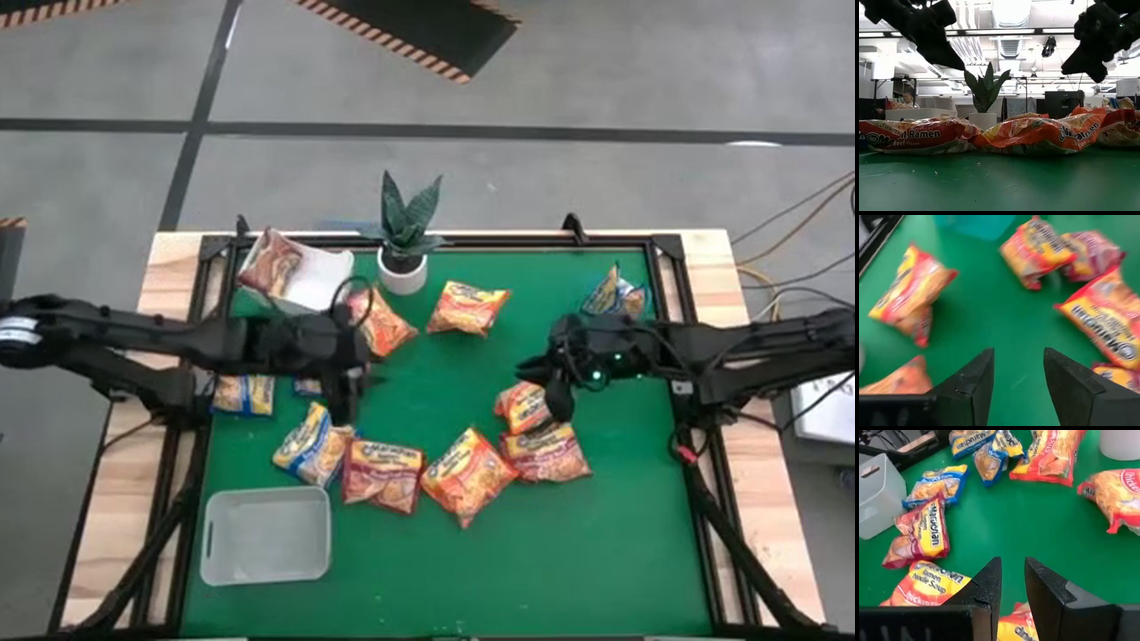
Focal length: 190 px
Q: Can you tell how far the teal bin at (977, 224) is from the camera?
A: Around 0.401 meters.
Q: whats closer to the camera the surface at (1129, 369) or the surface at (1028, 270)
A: The surface at (1129, 369).
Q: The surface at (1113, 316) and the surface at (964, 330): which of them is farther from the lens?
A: The surface at (964, 330).
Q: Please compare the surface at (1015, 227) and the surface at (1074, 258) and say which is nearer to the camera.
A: The surface at (1074, 258).
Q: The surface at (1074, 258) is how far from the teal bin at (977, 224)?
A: Around 0.223 meters.
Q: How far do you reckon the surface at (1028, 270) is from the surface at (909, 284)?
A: Around 0.185 meters.
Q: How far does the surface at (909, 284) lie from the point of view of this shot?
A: Around 0.282 meters.
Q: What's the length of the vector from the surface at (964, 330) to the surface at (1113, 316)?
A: Around 0.215 meters.
